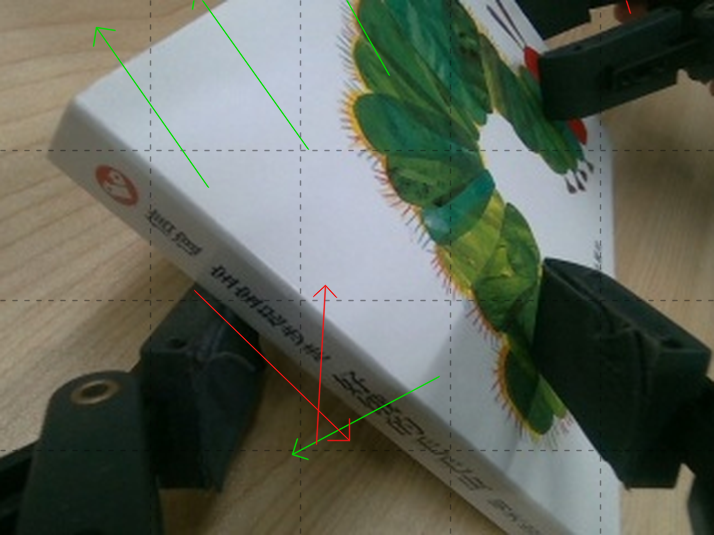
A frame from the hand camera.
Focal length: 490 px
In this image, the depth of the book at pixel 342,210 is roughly 7.5 cm.
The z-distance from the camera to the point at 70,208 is 11.0 cm.
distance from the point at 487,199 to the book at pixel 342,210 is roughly 4.1 cm
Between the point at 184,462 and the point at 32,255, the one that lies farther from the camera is the point at 32,255.
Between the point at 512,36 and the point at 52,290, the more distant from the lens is the point at 512,36.
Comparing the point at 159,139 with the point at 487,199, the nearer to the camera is the point at 159,139.
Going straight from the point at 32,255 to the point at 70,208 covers 1.4 cm.
